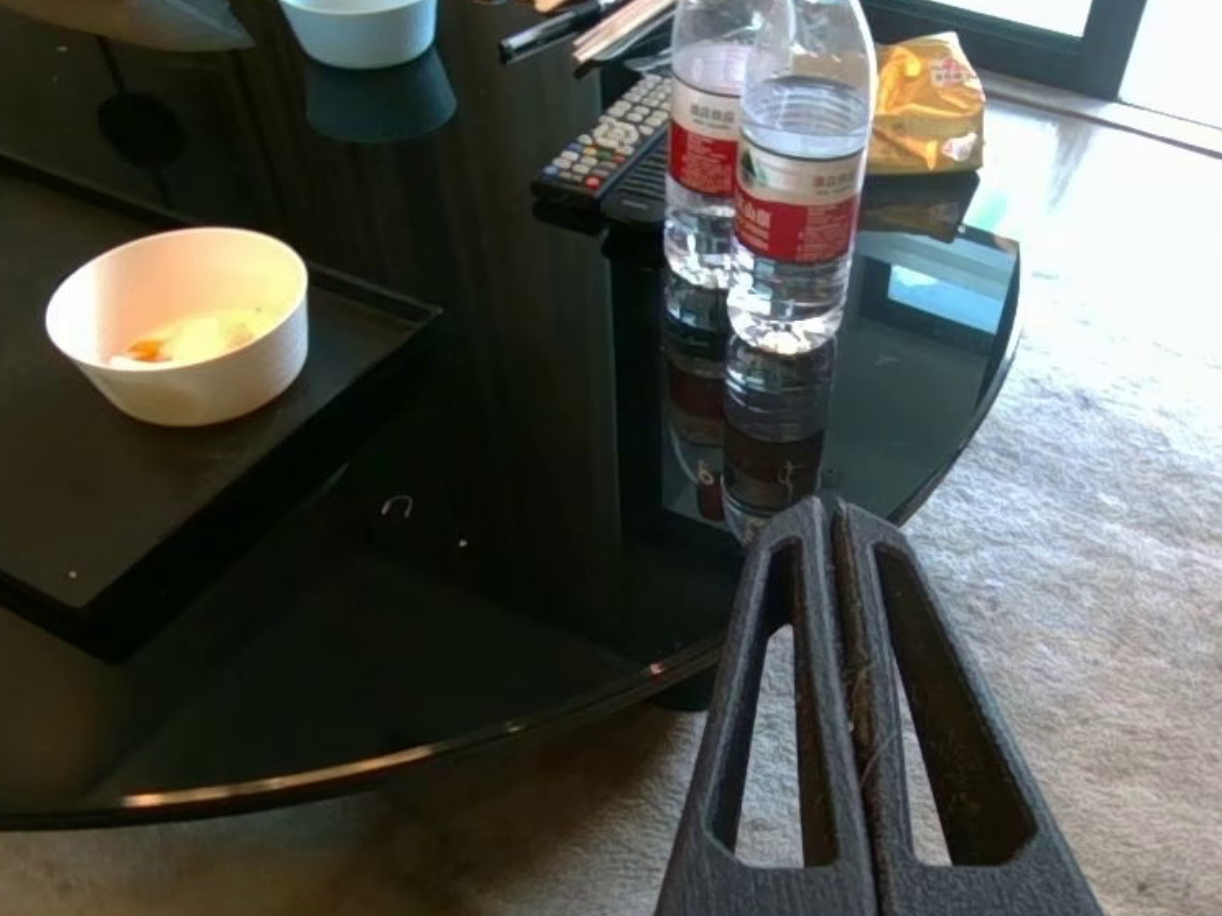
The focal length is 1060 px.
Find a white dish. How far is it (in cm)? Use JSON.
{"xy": [176, 277], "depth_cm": 55.1}
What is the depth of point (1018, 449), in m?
1.222
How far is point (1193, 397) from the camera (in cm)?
130.3
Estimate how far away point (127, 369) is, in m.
0.480
